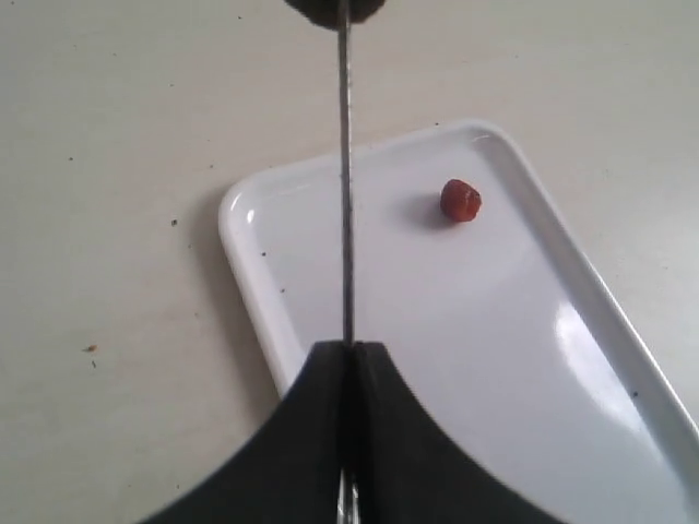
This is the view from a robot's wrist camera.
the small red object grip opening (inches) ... 0.9
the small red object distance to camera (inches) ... 12.0
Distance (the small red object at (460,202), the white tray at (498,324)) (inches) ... 2.8
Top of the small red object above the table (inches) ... 0.8
